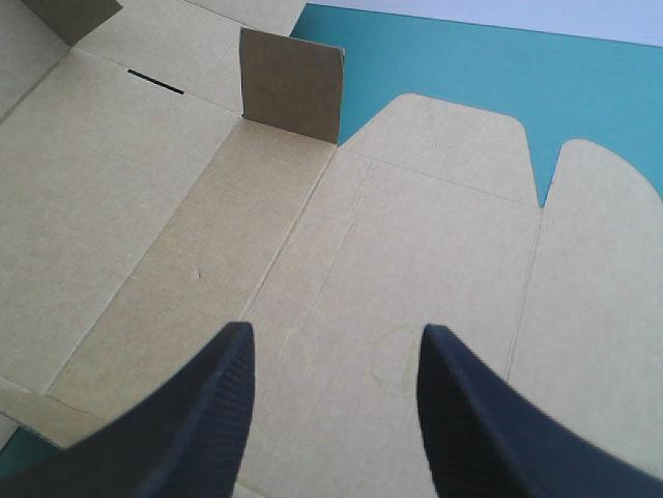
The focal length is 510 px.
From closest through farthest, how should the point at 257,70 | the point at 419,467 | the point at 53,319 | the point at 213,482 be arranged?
the point at 213,482, the point at 419,467, the point at 53,319, the point at 257,70

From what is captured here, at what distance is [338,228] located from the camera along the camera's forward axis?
0.42 metres

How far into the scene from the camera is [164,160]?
0.48 metres

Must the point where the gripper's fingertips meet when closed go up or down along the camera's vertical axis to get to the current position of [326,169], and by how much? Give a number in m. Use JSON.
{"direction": "up", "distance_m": 0.082}

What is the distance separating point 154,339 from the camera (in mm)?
370

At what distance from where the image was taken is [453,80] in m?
0.52

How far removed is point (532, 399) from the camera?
33.7 centimetres

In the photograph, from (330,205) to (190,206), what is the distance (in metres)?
0.12

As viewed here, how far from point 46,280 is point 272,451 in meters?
0.23

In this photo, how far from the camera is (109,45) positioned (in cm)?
58.3

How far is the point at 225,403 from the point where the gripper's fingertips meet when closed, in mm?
35

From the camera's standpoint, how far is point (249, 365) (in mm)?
113

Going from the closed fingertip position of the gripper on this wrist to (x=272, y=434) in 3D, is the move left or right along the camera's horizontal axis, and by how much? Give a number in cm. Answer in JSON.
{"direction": "left", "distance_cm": 3.8}

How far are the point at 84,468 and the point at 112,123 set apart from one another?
49.8cm

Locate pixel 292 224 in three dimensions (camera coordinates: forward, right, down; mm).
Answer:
(427, -32, 0)

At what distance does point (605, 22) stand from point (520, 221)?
0.971ft

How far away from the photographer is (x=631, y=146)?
18.03 inches

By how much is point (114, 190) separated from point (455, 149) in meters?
0.31

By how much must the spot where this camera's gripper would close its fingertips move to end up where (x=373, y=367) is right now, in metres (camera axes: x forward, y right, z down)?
(0.230, 0.028, 0.066)

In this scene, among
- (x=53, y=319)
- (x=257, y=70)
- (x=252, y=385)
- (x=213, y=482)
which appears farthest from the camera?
(x=257, y=70)

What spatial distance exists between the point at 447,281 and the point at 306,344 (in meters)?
0.12

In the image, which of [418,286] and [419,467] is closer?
[419,467]

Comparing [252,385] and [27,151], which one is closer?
[252,385]

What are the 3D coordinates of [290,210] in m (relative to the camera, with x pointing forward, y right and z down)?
(0.435, -0.034, -0.013)

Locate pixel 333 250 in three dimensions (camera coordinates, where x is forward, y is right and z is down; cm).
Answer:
(41.0, 0.2, 2.1)

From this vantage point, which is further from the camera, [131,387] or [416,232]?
[416,232]

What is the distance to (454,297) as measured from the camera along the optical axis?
1.254 feet
